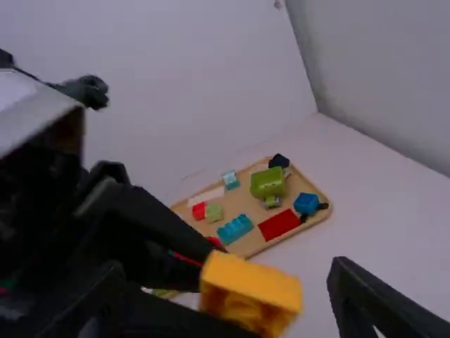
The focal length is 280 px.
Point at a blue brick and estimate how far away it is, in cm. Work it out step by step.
Position in the image: (306, 202)
Edges: (294, 204), (318, 204)
Size in pixels = 318 - 294 = 24 px
Physical size ≈ 4.0 cm
Distance = focal length · physical size / size in pixels = 280 · 4.0 / 24 = 46.7 cm
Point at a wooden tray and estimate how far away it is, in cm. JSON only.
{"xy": [236, 202], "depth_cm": 59.5}
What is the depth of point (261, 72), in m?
0.72
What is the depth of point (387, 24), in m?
0.43
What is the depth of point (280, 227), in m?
0.46
